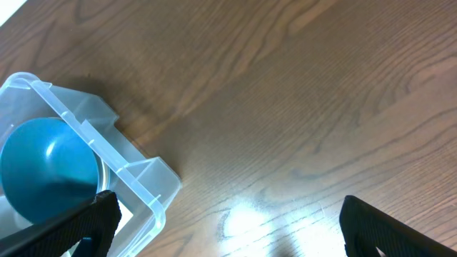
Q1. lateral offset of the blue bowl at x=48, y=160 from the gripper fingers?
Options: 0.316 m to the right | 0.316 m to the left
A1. 0.316 m to the left

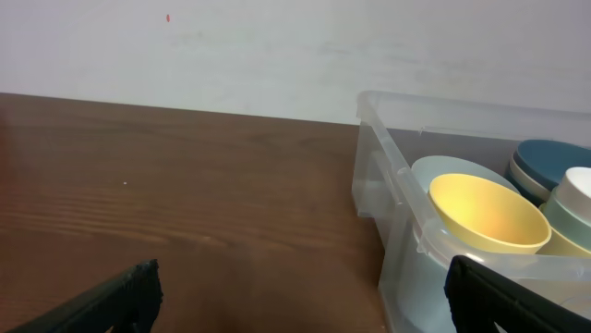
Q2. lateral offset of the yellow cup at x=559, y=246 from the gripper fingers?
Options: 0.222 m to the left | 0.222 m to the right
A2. 0.222 m to the right

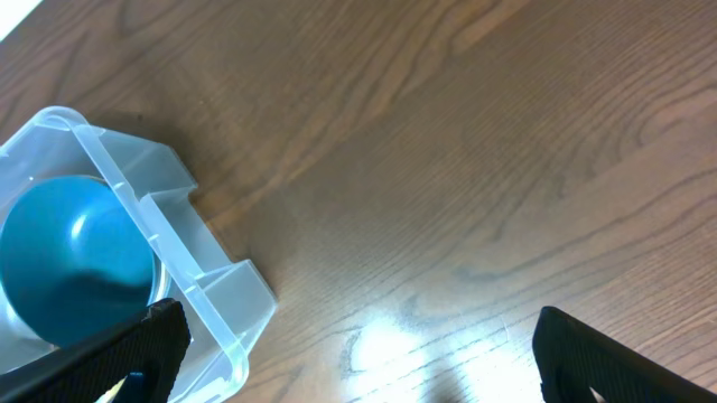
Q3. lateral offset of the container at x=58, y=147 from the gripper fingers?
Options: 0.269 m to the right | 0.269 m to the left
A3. 0.269 m to the left

